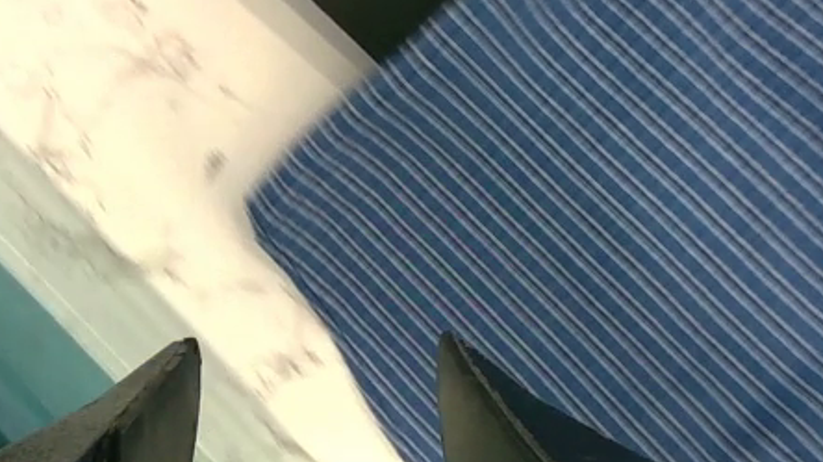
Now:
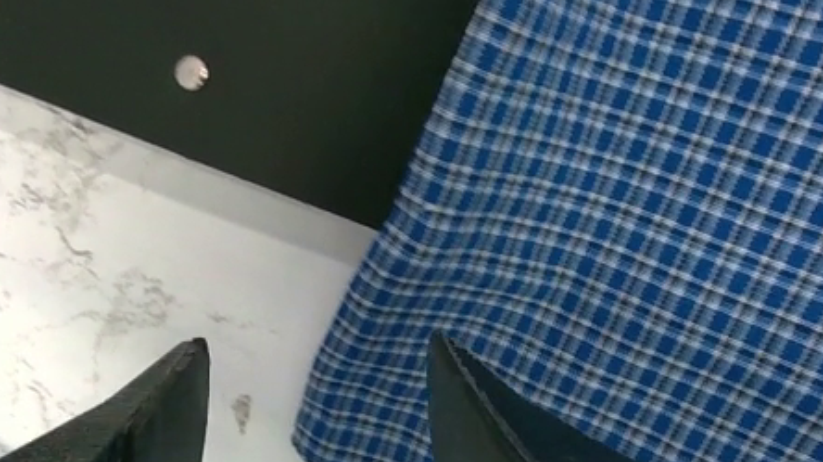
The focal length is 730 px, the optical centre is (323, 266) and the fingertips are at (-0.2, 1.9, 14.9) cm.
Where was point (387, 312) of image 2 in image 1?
[366, 125]
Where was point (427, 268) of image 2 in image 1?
[408, 105]
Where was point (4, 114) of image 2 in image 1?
out of view
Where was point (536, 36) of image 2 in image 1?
out of view
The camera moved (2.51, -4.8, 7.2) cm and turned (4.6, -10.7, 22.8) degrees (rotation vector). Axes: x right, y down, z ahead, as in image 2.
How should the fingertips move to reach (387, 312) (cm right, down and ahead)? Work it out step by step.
Match in image 1: (366, 125)
Lens distortion: small
With the camera's turn undone = (366, 125) rotated by (-4.6, 10.7, -22.8) degrees = (453, 149)
Shift in y = 149 - 312 = -163 px
Pixels from centre = 149 - 266 = -117 px
Depth = (focal length × move down - pixels from centre × move ahead) / shift = (730 × (-4.8) - (-117) × 7.2) / (-163) = (-3504 - (-842.4)) / (-163) = -2661.6 / (-163) = 16.3 cm
Right of the camera = (x - centre x) × depth / focal length = (387 - 323) × 16.3 / 730 = 1.4 cm
Down from the camera = (y - centre y) × depth / focal length = (312 - 266) × 16.3 / 730 = 1.0 cm
From the fingertips = (right, down, depth) - fingertips = (1.4, 1.0, 16.3) - (-0.2, 1.9, 14.9) = (1.6, -0.9, 1.4) cm
Is that point where the fingertips would close? no
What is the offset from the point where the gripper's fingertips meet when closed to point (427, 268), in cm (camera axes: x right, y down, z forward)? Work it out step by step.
Match in image 1: (408, 105)
Lens distortion: small
With the camera's turn undone = (408, 105) rotated by (-4.6, 10.7, -22.8) degrees = (485, 113)
Shift in y = 113 - 268 = -155 px
Pixels from centre = 113 - 266 = -153 px
Depth = (focal length × move down - pixels from centre × move ahead) / shift = (730 × (-4.8) - (-153) × 7.2) / (-155) = (-3504 - (-1101.6)) / (-155) = -2402.4 / (-155) = 15.5 cm
Right of the camera = (x - centre x) × depth / focal length = (427 - 323) × 15.5 / 730 = 2.2 cm
Down from the camera = (y - centre y) × depth / focal length = (268 - 266) × 15.5 / 730 = 0.0 cm
From the fingertips = (right, down, depth) - fingertips = (2.2, 0.0, 15.5) - (-0.2, 1.9, 14.9) = (2.4, -1.9, 0.6) cm
Is that point where the fingertips would close? no
